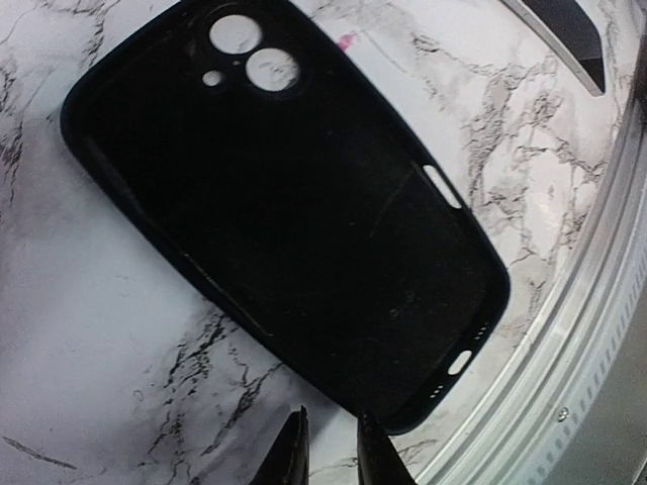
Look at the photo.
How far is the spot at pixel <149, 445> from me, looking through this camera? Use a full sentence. The range from the camera to the spot at pixel <149, 445> is 8.5 cm.
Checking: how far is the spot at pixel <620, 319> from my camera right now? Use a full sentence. In this image, the depth of the spot at pixel <620, 319> is roughly 18.9 cm.
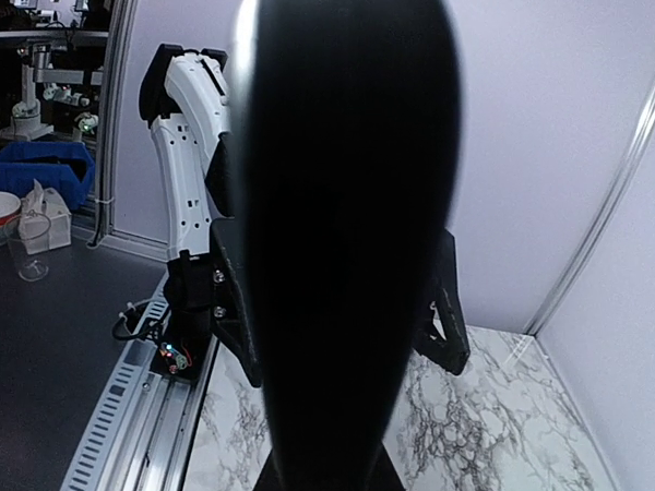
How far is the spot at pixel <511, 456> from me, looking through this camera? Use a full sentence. The range from the camera to the spot at pixel <511, 456> is 48.5 cm.
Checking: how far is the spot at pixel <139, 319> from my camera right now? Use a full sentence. In this image, the depth of the spot at pixel <139, 319> is roughly 53.2 cm.
